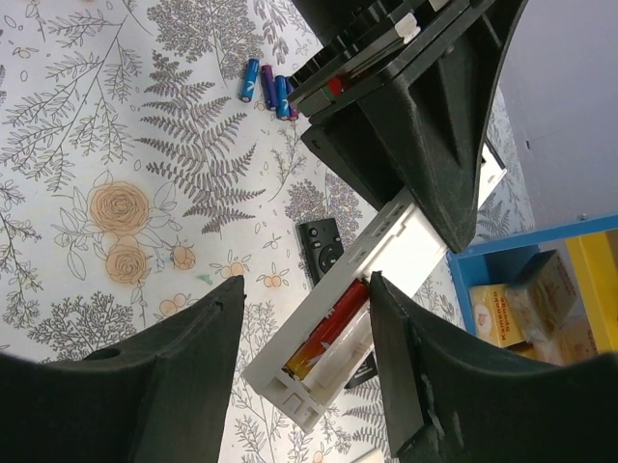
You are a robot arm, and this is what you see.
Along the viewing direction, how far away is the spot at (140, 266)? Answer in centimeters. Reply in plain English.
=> The spot at (140, 266) is at a depth of 27.0 cm.
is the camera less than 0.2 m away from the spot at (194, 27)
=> nope
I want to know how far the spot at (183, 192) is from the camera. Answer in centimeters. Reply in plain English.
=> The range from the camera to the spot at (183, 192) is 29.8 cm.
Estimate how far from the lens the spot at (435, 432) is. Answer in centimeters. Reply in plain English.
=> The camera sees the spot at (435, 432) at a depth of 7.1 cm.
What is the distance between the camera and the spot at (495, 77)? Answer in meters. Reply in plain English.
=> Seen from the camera, the spot at (495, 77) lies at a depth of 0.152 m.
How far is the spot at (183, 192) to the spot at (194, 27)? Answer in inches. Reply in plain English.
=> distance from the spot at (183, 192) to the spot at (194, 27) is roughly 6.1 in
